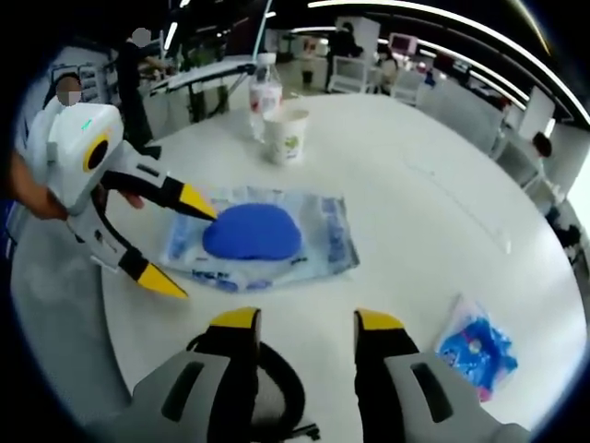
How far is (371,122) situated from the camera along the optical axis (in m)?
0.47

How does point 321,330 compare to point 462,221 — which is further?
point 462,221

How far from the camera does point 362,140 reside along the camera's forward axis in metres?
0.39

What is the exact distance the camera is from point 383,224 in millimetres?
238

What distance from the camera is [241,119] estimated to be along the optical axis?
43.6 centimetres

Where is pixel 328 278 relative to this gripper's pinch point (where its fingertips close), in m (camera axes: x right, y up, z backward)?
(0.013, 0.002, -0.062)

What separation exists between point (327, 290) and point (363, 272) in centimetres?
4.4

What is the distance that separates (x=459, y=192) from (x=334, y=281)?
1.118 feet

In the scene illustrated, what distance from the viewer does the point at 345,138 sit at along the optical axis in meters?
0.38

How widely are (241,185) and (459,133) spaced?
1154 mm

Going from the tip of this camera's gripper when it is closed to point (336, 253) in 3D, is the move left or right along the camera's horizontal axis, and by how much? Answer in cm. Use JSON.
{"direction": "right", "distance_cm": 2.0}

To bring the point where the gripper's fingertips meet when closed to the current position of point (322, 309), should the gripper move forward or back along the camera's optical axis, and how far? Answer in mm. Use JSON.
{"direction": "forward", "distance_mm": 42}

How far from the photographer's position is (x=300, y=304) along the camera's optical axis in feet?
0.56

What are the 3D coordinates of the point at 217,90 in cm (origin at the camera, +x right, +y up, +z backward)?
(-82.8, 127.4, -140.7)

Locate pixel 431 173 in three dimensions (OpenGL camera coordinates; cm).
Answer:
(26.8, 10.8, -33.6)

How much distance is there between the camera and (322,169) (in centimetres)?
30.4

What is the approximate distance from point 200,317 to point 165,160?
1.104 feet

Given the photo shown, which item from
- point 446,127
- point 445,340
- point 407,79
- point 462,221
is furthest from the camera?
point 407,79

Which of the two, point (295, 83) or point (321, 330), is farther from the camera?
point (295, 83)

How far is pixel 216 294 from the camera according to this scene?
0.556ft

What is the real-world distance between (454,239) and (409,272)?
0.375ft

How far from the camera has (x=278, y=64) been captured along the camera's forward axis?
11.428 feet

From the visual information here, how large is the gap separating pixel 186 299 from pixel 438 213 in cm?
36.1

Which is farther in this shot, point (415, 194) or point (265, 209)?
point (415, 194)

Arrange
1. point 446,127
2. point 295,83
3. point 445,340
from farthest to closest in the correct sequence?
1. point 295,83
2. point 446,127
3. point 445,340

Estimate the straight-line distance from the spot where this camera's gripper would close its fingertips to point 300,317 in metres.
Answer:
0.05

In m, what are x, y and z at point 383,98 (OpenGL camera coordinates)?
(0.385, 0.608, -0.741)
